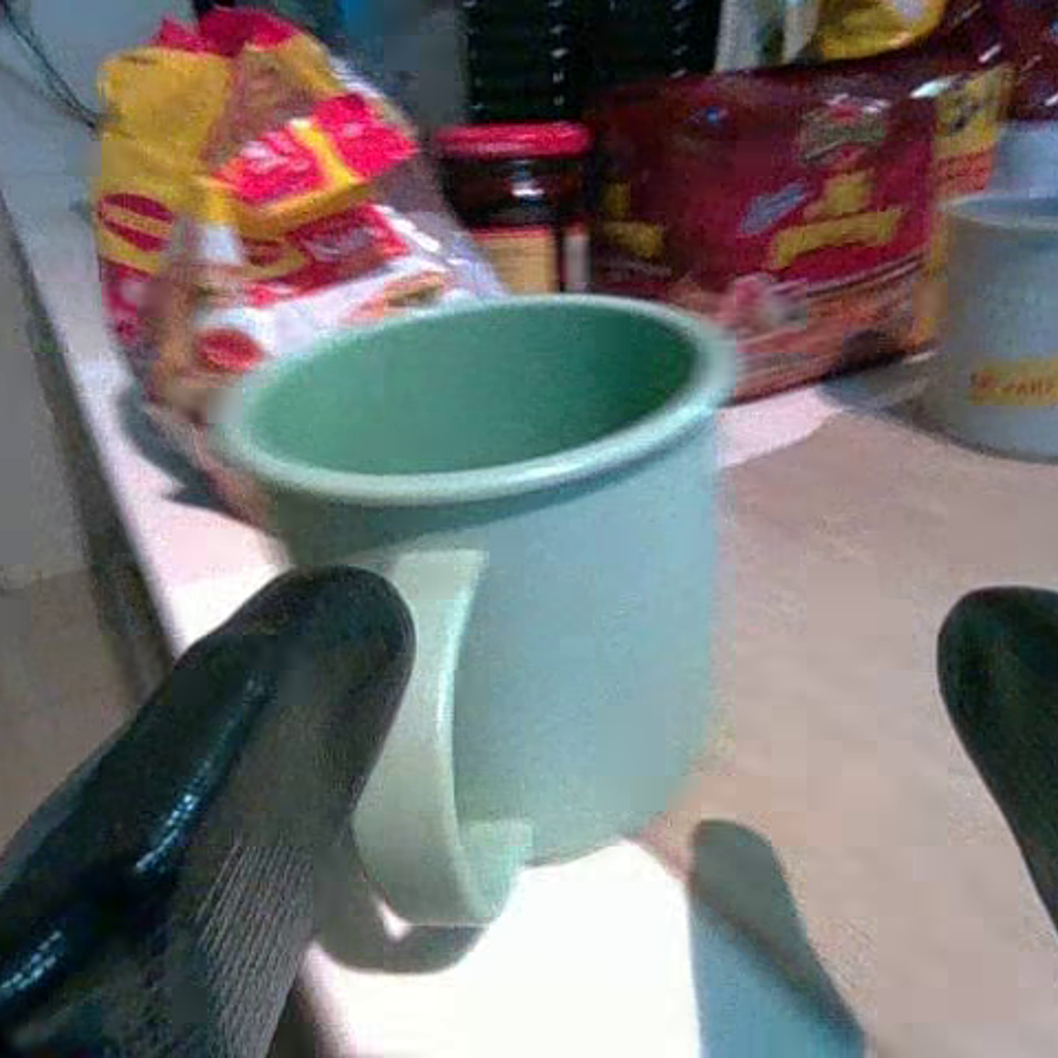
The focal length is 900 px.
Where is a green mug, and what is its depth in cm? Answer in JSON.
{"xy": [543, 662], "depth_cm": 13.7}
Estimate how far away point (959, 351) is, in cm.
31.9
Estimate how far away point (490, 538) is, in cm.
12.3
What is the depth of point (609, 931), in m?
0.158
